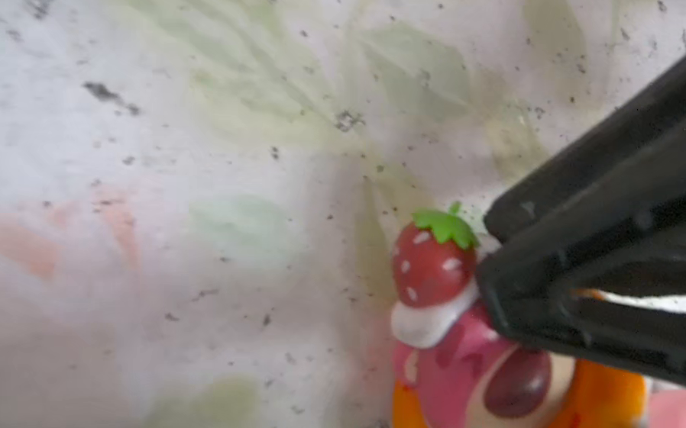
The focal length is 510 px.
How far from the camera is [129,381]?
0.11 metres

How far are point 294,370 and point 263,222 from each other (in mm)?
31

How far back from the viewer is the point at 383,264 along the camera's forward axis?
0.13m

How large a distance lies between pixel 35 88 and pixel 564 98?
139 mm

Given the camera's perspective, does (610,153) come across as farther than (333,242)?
No

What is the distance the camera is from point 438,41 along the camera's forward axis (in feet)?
0.47

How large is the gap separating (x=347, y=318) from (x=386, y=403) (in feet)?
0.07

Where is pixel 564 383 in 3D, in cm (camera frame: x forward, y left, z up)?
(9.8, -4.5, -3.2)

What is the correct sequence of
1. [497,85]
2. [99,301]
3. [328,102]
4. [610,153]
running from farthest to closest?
[497,85] > [328,102] > [99,301] > [610,153]

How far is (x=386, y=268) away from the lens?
0.13 metres

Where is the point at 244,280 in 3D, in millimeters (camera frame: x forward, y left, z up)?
(117, 20, -13)

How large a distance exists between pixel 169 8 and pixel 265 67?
2.2 cm

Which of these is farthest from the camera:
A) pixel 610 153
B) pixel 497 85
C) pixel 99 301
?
pixel 497 85

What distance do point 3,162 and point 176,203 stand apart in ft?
0.09

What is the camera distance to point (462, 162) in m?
0.14

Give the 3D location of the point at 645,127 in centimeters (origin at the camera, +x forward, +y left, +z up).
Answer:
(8.3, -5.4, 1.5)

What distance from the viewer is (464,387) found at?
9.6 cm

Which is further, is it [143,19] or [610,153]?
[143,19]

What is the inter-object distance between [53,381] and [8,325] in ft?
0.04

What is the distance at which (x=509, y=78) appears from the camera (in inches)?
5.93

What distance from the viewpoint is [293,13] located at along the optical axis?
0.13 meters

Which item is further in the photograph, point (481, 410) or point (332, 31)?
point (332, 31)

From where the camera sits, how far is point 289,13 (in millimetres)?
127
